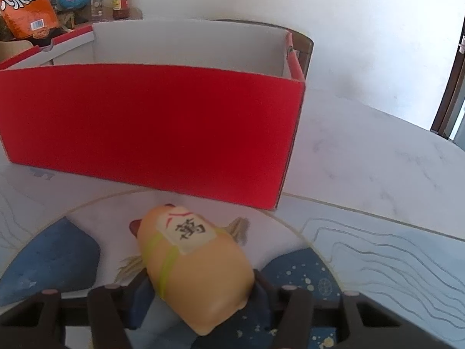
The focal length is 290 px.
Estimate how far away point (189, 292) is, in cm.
11.2
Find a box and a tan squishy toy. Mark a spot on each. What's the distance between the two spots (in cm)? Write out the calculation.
Box: pixel (190, 107), depth ≈ 17.2 cm
Tan squishy toy: pixel (199, 270), depth ≈ 11.3 cm
Offset in the image plane ≈ 8.8 cm
Depth offset = 17.2 - 11.3 = 5.9 cm
Distance = √(offset in the image plane² + depth offset²) = √(8.8² + 5.9²) = 10.6 cm
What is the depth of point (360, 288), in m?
0.172
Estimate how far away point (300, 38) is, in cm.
82.1
